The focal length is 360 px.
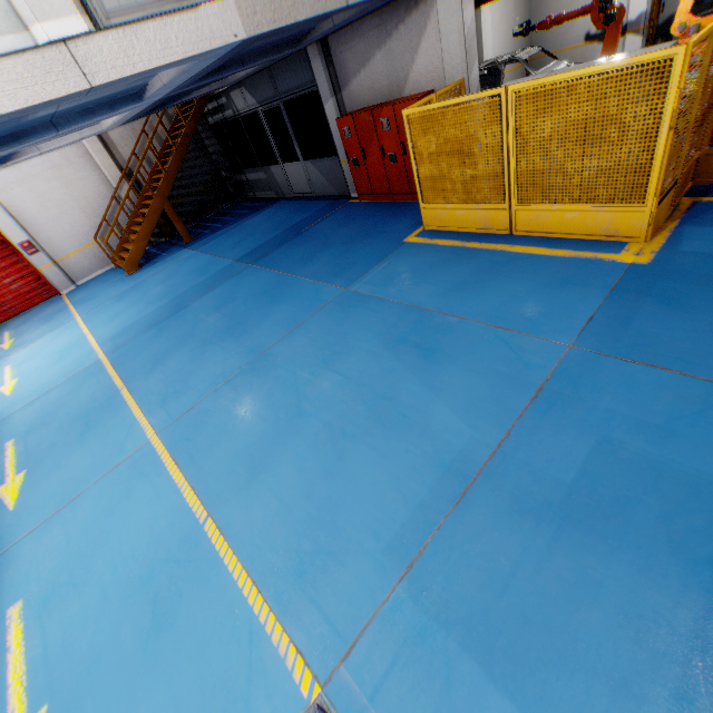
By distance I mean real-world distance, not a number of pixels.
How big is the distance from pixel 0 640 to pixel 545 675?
494 centimetres

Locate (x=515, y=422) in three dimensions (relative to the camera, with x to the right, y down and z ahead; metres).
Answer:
(1.60, 0.67, 3.60)

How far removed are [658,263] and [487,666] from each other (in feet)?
16.8

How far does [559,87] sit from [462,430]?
15.8 feet

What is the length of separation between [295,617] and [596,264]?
18.6 ft

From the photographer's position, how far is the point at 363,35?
817 cm

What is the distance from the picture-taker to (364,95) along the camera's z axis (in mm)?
9125

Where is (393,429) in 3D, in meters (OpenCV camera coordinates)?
(0.42, 0.82, 3.99)

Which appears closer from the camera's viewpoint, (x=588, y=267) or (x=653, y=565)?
(x=653, y=565)

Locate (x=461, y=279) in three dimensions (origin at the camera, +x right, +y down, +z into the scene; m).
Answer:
(1.73, -1.28, 5.88)

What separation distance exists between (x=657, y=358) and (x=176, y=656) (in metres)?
5.23

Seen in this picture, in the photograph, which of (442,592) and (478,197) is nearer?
(442,592)

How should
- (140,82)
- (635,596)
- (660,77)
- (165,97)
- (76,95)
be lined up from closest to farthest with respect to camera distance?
(635,596), (76,95), (660,77), (140,82), (165,97)

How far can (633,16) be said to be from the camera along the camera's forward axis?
12219 mm

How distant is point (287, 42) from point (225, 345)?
736cm

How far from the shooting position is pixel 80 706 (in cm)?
287

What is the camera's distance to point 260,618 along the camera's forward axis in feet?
9.68

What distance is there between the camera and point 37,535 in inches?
175

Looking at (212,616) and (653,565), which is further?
(212,616)

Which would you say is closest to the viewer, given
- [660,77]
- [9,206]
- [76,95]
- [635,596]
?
[635,596]

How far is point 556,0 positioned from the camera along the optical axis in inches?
528

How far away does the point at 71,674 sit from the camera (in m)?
3.07

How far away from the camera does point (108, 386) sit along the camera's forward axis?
22.4 ft
